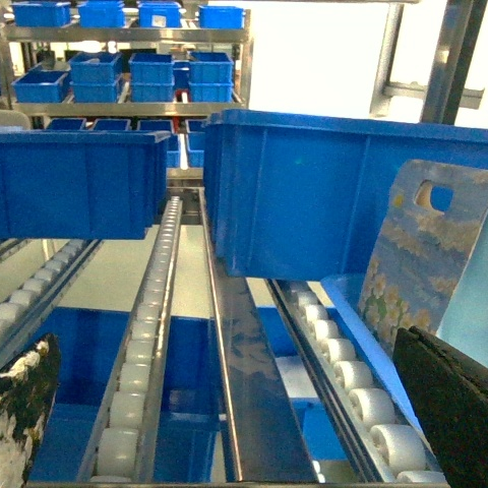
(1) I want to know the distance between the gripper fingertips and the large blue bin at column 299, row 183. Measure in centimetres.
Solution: 32.7 cm
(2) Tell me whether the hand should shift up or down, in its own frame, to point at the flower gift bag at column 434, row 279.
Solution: down
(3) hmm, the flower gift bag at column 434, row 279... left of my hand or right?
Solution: right
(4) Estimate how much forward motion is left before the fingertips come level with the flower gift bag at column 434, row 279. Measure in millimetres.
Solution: 145 mm
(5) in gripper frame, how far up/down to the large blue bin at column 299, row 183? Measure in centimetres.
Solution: 7.5 cm down
